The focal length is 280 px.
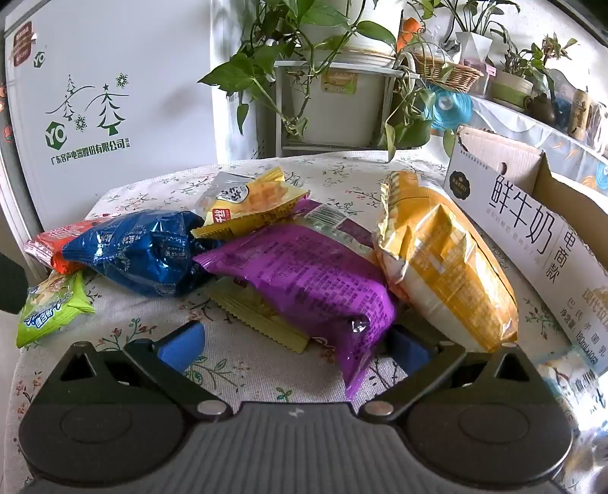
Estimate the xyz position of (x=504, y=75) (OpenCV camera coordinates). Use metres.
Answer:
(0.603, -0.530, 0.511)

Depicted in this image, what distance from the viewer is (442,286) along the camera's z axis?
115 millimetres

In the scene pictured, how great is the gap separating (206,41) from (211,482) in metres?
0.424

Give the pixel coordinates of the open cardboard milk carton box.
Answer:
(532,213)

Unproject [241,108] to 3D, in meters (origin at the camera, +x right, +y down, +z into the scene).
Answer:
(-0.096, -0.270, 0.448)

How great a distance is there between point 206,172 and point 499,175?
36.7 centimetres

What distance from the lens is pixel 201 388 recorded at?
0.209 feet

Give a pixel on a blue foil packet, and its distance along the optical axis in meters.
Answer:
[148, 251], 0.130 meters

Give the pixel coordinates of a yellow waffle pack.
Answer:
(251, 209)

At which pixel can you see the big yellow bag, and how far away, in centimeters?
(448,266), 11.3 centimeters

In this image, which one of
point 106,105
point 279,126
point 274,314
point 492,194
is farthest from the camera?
point 279,126

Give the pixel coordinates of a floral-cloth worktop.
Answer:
(342, 179)

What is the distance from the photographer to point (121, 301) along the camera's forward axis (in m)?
0.168

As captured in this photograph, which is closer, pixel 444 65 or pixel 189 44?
pixel 189 44

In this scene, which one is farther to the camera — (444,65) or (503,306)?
(444,65)

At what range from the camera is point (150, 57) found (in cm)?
28.8

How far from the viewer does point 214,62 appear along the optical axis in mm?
309

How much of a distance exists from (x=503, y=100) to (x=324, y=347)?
0.895 m

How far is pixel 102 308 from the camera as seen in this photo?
16.2 centimetres

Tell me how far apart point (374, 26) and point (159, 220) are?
0.369m

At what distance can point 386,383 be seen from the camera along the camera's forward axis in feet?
0.428

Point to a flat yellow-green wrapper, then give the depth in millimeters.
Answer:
[262, 319], 155 millimeters

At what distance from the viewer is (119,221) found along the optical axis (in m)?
0.142
